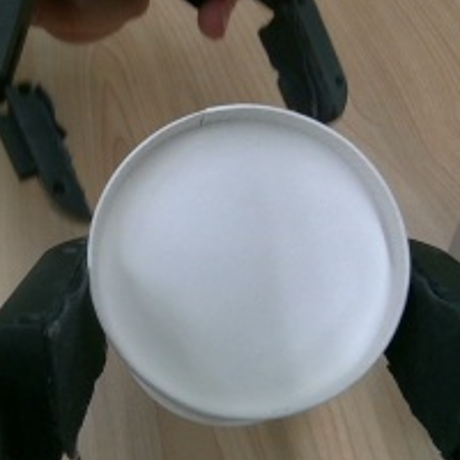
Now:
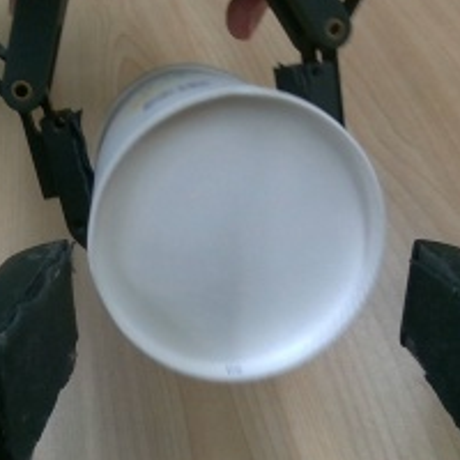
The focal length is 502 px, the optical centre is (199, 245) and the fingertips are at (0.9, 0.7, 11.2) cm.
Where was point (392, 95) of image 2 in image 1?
[355, 71]
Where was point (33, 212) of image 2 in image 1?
[11, 203]
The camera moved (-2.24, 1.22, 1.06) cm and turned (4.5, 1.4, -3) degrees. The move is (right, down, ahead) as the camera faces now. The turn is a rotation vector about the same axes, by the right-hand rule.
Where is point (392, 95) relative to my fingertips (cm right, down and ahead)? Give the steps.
In image 1: (355, 71)
Lens distortion: small
With the camera's turn undone = (355, 71) rotated by (-4.5, -1.4, 3) degrees = (346, 123)
Parallax in x = 346 - 392 = -46 px
Pixels from centre = 346 - 199 = 147 px
Depth = (focal length * move right - pixels from centre * move ahead) / parallax = (502 * (-2.24) - 147 * 1.06) / (-46) = (-1124.48 - 155.82) / (-46) = -1280.3 / (-46) = 27.8 cm
Right of the camera = (x - centre x) * depth / focal length = (392 - 199) * 27.8 / 502 = 10.7 cm
Down from the camera = (y - centre y) * depth / focal length = (95 - 245) * 27.8 / 502 = -8.3 cm
From the fingertips = (right, down, depth) - fingertips = (10.7, -8.3, 27.8) - (0.9, 0.7, 11.2) = (9.8, -9.0, 16.6) cm
Is that point where the fingertips would close? no
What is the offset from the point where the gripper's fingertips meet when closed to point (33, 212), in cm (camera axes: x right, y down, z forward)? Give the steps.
In image 1: (11, 203)
Lens distortion: small
With the camera's turn undone = (11, 203) rotated by (-4.5, -1.4, 3) degrees = (-1, 232)
Parallax in x = -1 - 33 = -34 px
Pixels from centre = -1 - 199 = -200 px
Depth = (focal length * move right - pixels from centre * move ahead) / parallax = (502 * (-2.24) - (-200) * 1.06) / (-34) = (-1124.48 - (-212)) / (-34) = -912.48 / (-34) = 26.8 cm
Right of the camera = (x - centre x) * depth / focal length = (33 - 199) * 26.8 / 502 = -8.9 cm
Down from the camera = (y - centre y) * depth / focal length = (212 - 245) * 26.8 / 502 = -1.8 cm
From the fingertips = (right, down, depth) - fingertips = (-8.9, -1.8, 26.8) - (0.9, 0.7, 11.2) = (-9.8, -2.5, 15.6) cm
Is that point where the fingertips would close? no
